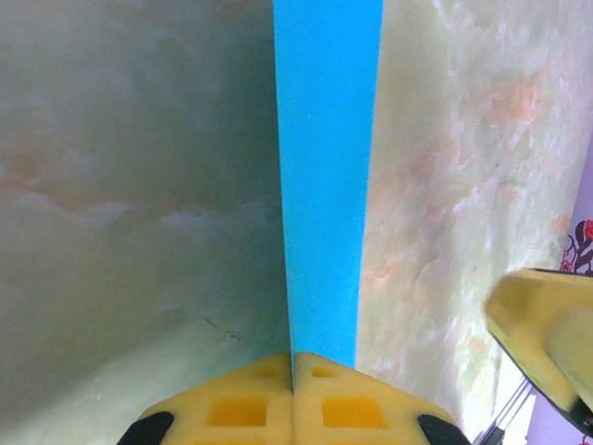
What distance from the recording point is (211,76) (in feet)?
0.319

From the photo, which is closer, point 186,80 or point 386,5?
point 186,80

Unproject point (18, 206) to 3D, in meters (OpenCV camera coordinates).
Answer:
(-0.053, -0.003, 0.073)

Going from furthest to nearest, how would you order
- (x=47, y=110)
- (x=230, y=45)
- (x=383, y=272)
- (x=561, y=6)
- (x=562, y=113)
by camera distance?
(x=562, y=113) > (x=561, y=6) > (x=383, y=272) > (x=230, y=45) > (x=47, y=110)

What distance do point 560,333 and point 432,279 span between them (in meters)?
0.108

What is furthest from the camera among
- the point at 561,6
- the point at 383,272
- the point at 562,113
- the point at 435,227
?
the point at 562,113

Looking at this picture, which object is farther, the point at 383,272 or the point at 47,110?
the point at 383,272

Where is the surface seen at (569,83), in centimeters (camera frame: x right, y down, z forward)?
(25.0, -12.8, 36.1)

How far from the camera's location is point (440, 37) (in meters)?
0.175

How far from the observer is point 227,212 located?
0.358 ft

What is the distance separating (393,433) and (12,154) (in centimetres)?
8.2

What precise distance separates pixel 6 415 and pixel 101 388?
0.062 feet

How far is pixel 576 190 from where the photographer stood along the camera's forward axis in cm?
50.4

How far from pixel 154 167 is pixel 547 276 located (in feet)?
0.521

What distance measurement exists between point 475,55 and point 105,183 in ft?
0.648

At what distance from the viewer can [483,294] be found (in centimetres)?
30.2

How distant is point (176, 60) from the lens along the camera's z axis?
3.53 inches

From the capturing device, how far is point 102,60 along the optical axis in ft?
0.258

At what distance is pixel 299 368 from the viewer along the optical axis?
0.261ft

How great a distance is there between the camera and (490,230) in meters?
0.282

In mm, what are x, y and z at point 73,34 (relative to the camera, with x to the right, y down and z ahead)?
(-43, -36, 74)

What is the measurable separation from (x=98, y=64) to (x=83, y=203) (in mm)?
29

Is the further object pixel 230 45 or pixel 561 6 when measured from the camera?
pixel 561 6
